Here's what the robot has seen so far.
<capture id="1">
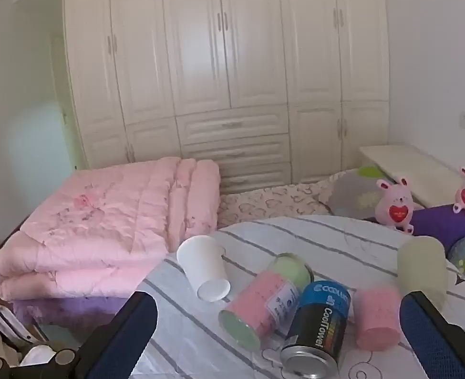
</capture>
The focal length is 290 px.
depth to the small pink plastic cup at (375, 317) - 27.9 cm
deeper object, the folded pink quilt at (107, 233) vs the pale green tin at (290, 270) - The folded pink quilt
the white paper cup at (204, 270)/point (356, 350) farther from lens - The white paper cup at (204, 270)
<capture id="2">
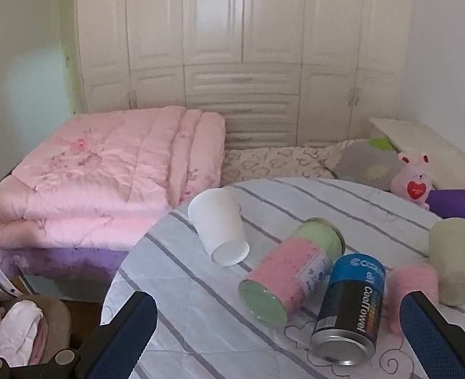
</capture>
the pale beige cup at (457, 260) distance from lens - 26.9 cm
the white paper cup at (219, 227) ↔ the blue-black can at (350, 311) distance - 18.7 cm
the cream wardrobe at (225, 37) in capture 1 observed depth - 180.1 cm
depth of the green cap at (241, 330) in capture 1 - 31.8 cm
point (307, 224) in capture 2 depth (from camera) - 34.7 cm
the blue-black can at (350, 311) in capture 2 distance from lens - 23.6 cm
